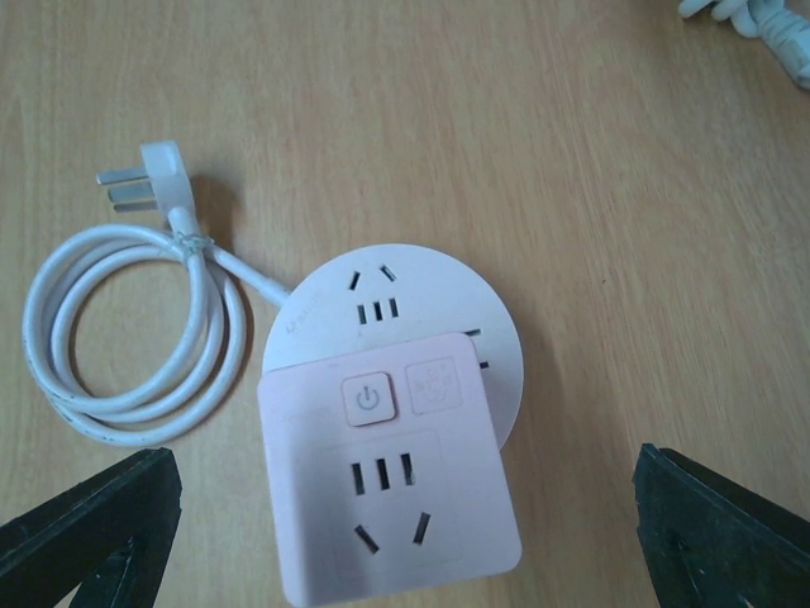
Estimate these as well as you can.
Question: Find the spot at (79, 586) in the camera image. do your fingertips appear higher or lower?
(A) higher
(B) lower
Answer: A

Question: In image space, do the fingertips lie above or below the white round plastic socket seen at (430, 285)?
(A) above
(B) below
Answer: B

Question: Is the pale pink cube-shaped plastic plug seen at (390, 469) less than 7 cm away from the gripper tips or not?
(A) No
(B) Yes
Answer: B

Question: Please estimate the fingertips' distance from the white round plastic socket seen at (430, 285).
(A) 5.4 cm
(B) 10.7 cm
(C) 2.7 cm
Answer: B

